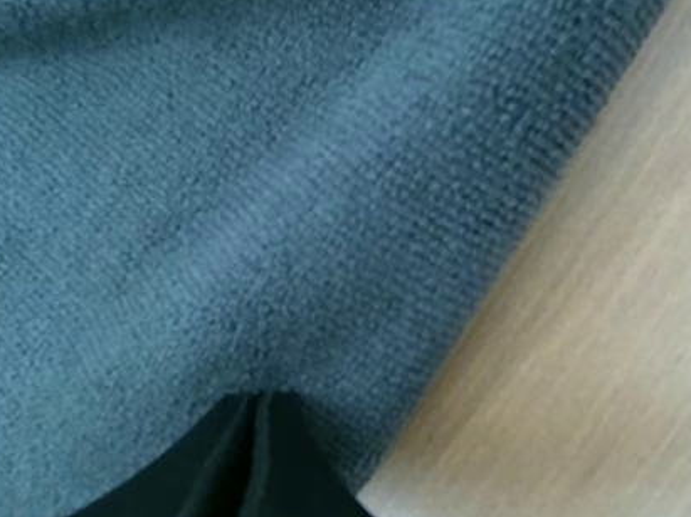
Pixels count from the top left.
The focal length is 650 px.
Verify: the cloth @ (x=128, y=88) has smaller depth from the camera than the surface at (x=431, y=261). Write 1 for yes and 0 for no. 0
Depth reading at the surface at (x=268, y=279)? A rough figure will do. 0.11 m
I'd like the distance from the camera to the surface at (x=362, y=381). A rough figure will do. 0.11 m
